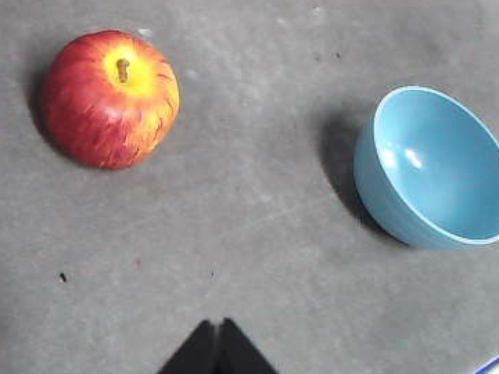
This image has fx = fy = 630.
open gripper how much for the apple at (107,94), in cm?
7.2 centimetres
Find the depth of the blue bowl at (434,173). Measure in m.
0.487 metres
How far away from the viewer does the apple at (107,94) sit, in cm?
33.6 centimetres
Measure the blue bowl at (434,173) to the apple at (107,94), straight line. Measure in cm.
27.5 centimetres
